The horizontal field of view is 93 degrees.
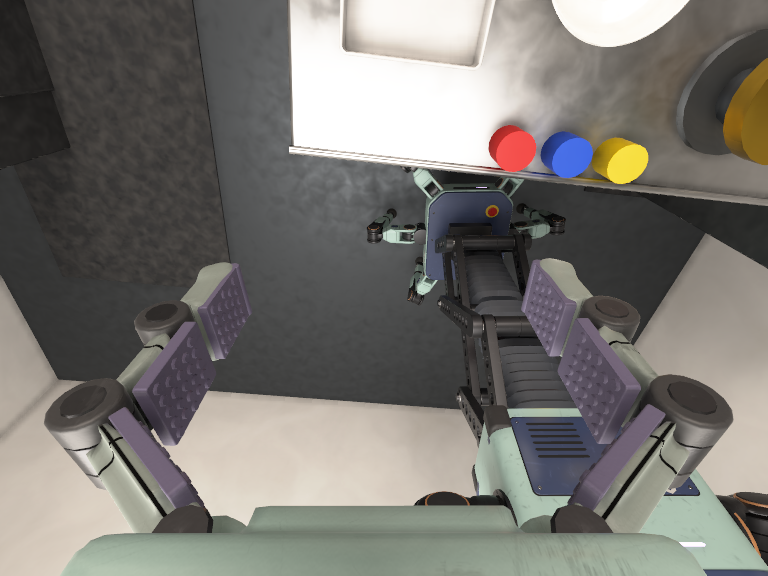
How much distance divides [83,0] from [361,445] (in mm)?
2258

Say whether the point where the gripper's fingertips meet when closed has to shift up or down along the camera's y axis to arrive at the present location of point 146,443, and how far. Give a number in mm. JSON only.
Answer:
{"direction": "down", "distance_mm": 32}

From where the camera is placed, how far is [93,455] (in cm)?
7.8

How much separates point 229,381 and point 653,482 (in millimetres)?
2482

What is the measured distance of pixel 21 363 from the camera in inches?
79.21

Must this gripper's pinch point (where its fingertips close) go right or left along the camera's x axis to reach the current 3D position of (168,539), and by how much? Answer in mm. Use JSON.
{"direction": "left", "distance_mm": 28}

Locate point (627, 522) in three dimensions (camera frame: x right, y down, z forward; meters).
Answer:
(0.043, 0.042, 0.065)

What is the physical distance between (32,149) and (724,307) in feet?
9.275

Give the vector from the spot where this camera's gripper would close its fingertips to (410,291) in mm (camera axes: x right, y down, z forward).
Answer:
(117, 17, 1486)

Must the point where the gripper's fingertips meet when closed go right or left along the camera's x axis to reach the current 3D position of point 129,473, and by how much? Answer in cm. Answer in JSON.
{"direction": "left", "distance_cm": 4.8}

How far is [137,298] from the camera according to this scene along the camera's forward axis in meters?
1.928

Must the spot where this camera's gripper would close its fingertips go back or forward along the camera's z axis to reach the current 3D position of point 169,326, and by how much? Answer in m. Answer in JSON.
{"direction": "back", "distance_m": 0.037}

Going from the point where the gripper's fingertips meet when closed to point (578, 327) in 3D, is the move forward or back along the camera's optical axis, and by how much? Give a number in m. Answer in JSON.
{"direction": "back", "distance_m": 0.037}

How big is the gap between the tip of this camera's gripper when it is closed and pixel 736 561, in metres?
0.592

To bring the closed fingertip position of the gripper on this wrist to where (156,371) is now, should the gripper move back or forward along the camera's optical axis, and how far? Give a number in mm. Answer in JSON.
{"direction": "back", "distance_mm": 51}

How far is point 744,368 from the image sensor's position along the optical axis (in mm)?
1478

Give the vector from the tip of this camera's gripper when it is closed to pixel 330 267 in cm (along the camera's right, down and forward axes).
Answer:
(-26.7, -10.1, 167.7)

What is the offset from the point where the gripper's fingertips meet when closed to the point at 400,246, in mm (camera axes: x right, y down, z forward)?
(79, -198, 1611)

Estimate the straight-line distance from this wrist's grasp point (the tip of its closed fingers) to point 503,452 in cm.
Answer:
51.2

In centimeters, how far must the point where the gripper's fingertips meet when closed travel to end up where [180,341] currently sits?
7.1
